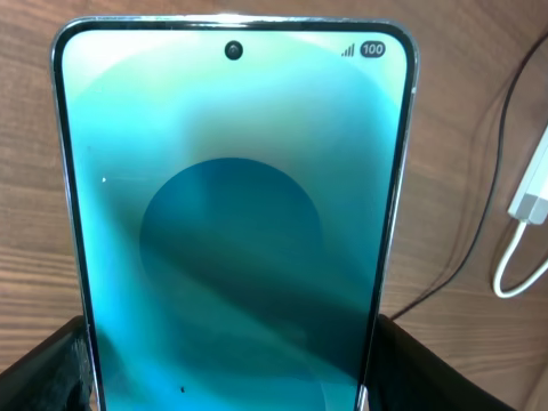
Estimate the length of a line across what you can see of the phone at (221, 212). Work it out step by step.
True span ~ 7.2 cm
Endpoints: (71, 212), (394, 212)
Apparent span = 394 - 71 = 323 px
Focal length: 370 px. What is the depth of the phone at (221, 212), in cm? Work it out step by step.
Depth = focal length * true span / apparent span = 370 * 7.2 / 323 = 8.2 cm
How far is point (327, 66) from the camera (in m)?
0.073
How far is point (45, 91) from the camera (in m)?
0.199
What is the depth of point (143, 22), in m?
0.070
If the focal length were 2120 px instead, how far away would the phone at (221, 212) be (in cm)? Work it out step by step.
Depth = focal length * true span / apparent span = 2120 * 7.2 / 323 = 47.3 cm
